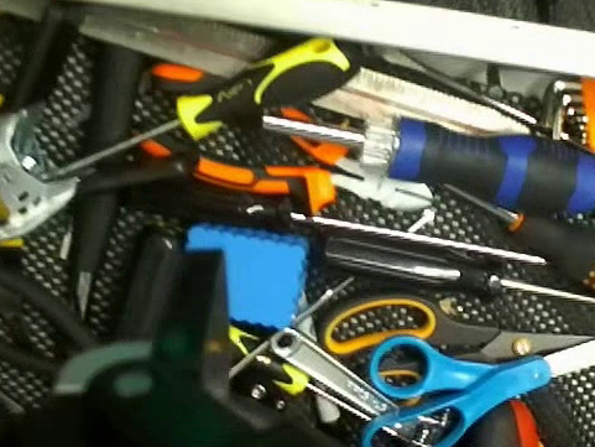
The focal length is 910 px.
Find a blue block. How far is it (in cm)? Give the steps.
Position in the image: (257, 275)
Opposite edges: (238, 319), (251, 231)
Size in the image = sqrt((251 - 238)**2 + (319 - 231)**2) = 89 px
Physical size ~ 5.2 cm
Distance from the camera = focal length * physical size / size in the image = 910 * 5.2 / 89 = 53.2 cm
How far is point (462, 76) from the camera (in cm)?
52.1
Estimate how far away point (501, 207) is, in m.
0.536
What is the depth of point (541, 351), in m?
0.570
